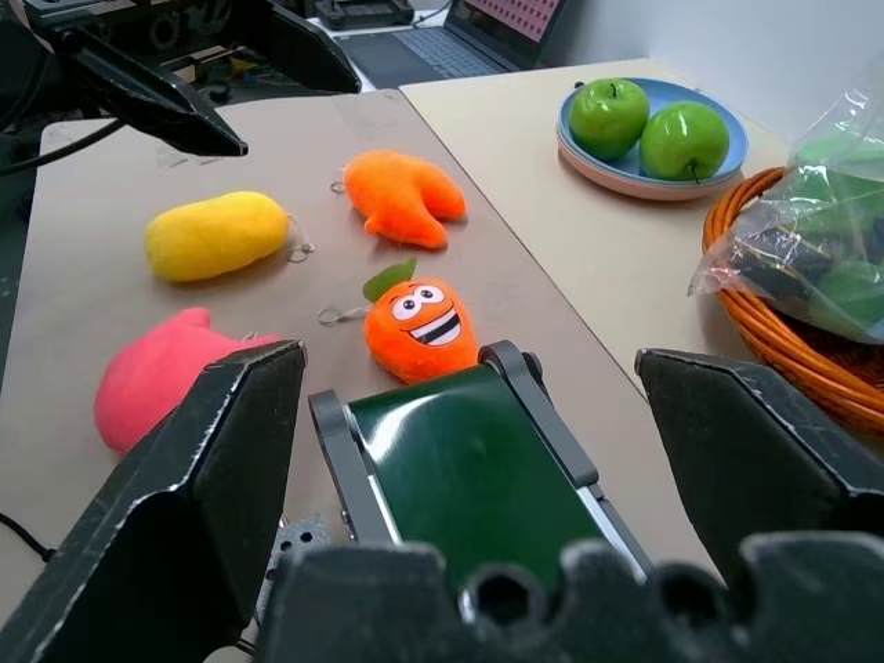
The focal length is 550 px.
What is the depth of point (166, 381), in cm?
28.9
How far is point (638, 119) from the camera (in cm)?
51.8
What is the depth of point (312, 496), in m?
0.298
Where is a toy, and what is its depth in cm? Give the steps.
Location: (218, 232)
Edge pixels: (217, 197), (234, 272)
Size in pixels = sqrt((234 - 217)**2 + (272 - 197)**2) = 77 px
True size ~ 6.0 cm
Depth = focal length * true size / size in pixels = 550 * 6.0 / 77 = 42.9 cm
